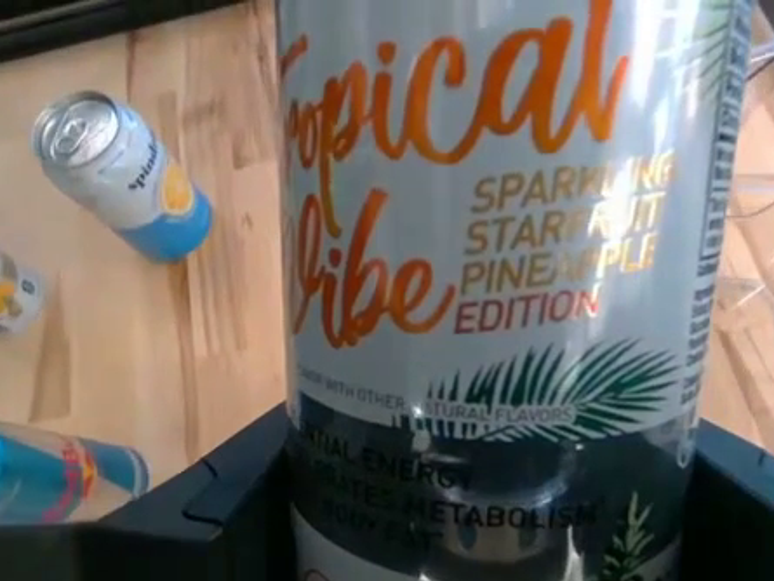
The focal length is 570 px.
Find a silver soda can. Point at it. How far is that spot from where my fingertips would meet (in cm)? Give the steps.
Where the fingertips would meet: pixel (470, 411), depth ≈ 10.9 cm
Silver soda can: pixel (513, 127), depth ≈ 5.5 cm
Forward = object depth - fingertip depth = 5.5 - 10.9 = -5.4 cm
Right of the fingertips ≈ -0.1 cm
Down from the fingertips ≈ -3.7 cm
Straight-line distance = √(forward² + right² + down²) = √((-5.4)² + (-0.1)² + (-3.7)²) = 6.5 cm
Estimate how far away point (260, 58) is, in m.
0.496
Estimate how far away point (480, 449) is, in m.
0.060
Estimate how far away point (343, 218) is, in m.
0.061
